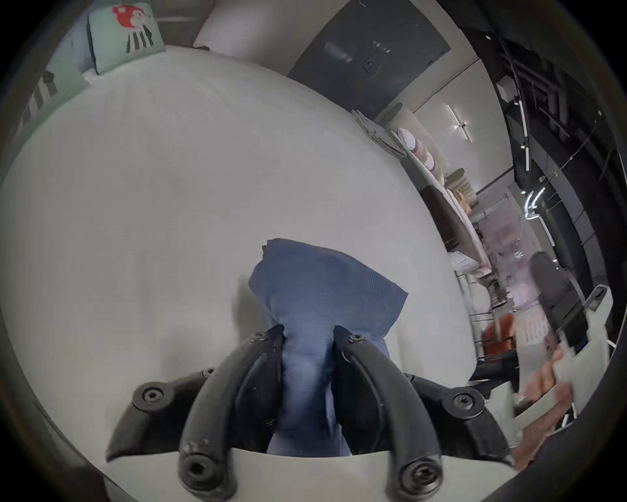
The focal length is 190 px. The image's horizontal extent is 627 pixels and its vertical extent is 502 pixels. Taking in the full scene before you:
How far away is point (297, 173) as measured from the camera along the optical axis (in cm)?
30.8

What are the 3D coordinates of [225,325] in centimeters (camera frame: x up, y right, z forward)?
(-6.7, -7.9, 14.6)

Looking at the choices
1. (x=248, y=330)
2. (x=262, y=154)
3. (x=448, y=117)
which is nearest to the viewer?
(x=248, y=330)

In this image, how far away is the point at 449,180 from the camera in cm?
337.5

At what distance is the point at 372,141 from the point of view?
81.5 centimetres

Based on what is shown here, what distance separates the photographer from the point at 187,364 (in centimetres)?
11.0

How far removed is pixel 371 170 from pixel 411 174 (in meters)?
1.716

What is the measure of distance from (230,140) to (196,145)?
62 millimetres

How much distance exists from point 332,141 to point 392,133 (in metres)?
2.444

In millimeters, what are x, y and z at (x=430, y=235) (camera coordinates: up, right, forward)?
(58, 443, 619)

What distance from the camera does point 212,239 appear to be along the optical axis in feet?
0.573

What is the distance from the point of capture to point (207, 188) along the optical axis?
195 mm

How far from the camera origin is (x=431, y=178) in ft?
6.439

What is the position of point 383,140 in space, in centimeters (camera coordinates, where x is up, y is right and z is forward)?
(59.2, 37.6, 84.3)

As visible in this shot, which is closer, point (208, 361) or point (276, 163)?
point (208, 361)

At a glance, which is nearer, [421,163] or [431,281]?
[431,281]

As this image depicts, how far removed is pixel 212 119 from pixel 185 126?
0.195 ft

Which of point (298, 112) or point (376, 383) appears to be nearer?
point (376, 383)

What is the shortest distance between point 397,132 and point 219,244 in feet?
10.048

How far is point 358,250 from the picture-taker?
30.3cm

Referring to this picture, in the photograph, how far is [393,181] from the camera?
24.95 inches

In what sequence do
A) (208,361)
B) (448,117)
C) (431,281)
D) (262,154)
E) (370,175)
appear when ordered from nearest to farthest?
(208,361)
(262,154)
(431,281)
(370,175)
(448,117)

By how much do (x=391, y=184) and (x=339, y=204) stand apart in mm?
374
